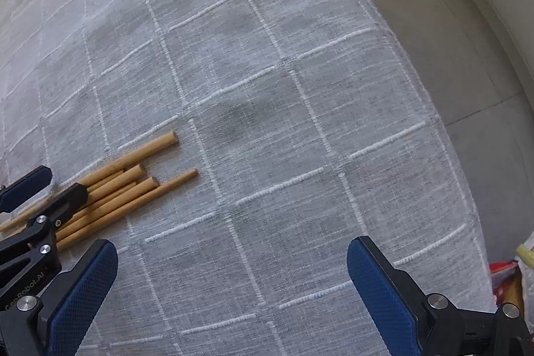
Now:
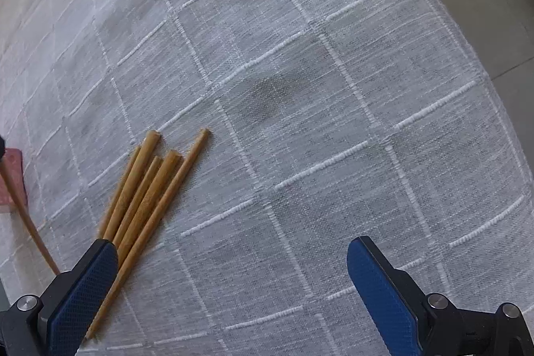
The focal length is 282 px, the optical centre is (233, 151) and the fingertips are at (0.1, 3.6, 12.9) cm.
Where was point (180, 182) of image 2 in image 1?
[148, 191]
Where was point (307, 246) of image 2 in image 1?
[262, 258]
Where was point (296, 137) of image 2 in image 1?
[260, 159]
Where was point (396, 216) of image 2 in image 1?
[345, 235]
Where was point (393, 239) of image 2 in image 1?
[341, 256]
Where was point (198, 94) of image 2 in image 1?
[174, 111]
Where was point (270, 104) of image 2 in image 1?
[239, 128]
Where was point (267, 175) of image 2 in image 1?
[230, 191]
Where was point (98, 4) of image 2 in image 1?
[90, 13]
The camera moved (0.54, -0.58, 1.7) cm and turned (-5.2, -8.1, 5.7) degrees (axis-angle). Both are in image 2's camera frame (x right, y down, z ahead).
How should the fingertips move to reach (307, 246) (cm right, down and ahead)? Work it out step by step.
Same point in image 1: (262, 258)
Lens distortion: small
Corrected for the turn = (262, 258) rotated by (5.2, 8.1, -5.7) degrees = (311, 227)
Disparity in y = 227 - 246 = -19 px
Pixels from centre = 227 - 151 = 76 px
Depth = (focal length × move down - pixels from centre × move ahead) / disparity = (282 × (-0.58) - 76 × 1.7) / (-19) = (-163.56 - 129.2) / (-19) = -292.76 / (-19) = 15.4 cm
Right of the camera ≈ 4.3 cm
Down from the camera ≈ 5.5 cm
From the fingertips = (right, down, depth) - fingertips = (4.3, 5.5, 15.4) - (0.1, 3.6, 12.9) = (4.2, 1.9, 2.5) cm
Between the fingers? no
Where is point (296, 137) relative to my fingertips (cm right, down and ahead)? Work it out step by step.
Same point in image 1: (260, 159)
Lens distortion: small
Corrected for the turn = (260, 159) rotated by (5.2, 8.1, -5.7) degrees = (301, 128)
Disparity in y = 128 - 137 = -9 px, too small to triangulate
Depth by eye ≈ 15.1 cm
Right of the camera = (x - centre x) × depth / focal length = (296 - 233) × 15.1 / 282 = 3.4 cm
Down from the camera = (y - centre y) × depth / focal length = (137 - 151) × 15.1 / 282 = -0.7 cm
From the fingertips = (right, down, depth) - fingertips = (3.4, -0.7, 15.1) - (0.1, 3.6, 12.9) = (3.3, -4.3, 2.2) cm
Between the fingers? no
